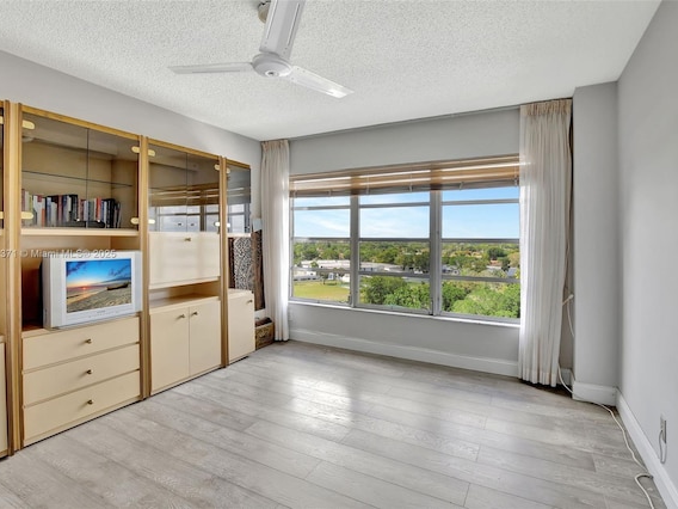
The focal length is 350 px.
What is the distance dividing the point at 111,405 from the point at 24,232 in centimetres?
146

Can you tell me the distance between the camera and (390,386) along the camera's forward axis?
3.29m

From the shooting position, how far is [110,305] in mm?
2812

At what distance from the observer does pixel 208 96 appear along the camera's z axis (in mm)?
3227

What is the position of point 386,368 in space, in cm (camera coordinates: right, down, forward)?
(51, 123, 375)

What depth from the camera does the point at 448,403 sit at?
2.95 m

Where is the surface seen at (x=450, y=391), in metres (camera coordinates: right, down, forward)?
(1.03, 1.25, 3.19)

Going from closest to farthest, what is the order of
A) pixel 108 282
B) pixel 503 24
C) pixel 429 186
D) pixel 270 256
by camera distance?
pixel 503 24, pixel 108 282, pixel 429 186, pixel 270 256

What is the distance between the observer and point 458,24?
210cm

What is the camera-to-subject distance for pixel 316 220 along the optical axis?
15.6 ft

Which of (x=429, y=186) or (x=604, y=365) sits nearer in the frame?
(x=604, y=365)

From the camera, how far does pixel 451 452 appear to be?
7.42 ft

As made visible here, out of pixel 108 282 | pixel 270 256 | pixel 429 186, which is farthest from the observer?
pixel 270 256

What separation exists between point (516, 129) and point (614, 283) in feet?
5.50

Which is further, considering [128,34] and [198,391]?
[198,391]

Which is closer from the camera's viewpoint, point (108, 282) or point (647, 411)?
point (647, 411)

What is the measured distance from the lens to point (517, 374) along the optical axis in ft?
11.5

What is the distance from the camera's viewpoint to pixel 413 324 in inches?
159

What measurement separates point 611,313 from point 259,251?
3885 mm

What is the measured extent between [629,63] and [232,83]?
9.94 feet

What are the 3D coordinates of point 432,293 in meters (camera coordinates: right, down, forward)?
(1.08, 0.45, 4.00)

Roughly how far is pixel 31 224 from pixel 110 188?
2.03 ft

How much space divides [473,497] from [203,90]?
3.56 metres
